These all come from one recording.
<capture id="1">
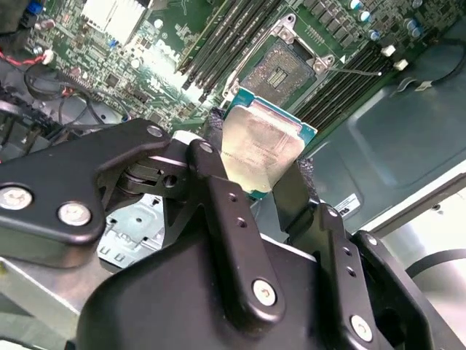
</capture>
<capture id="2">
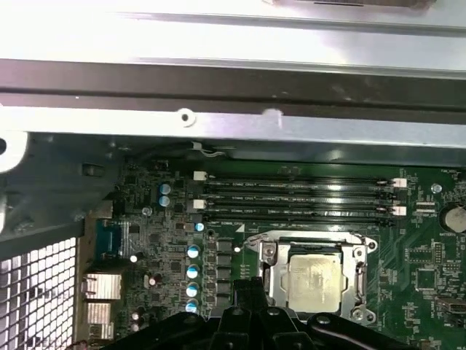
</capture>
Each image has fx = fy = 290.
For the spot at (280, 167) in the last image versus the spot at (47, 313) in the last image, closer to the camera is the spot at (47, 313) in the last image.
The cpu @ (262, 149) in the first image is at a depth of 5.7in.
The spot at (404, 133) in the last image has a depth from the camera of 3.0in.
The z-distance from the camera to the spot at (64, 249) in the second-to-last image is 2.2in.
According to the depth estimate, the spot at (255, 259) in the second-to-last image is 2.7in from the camera.
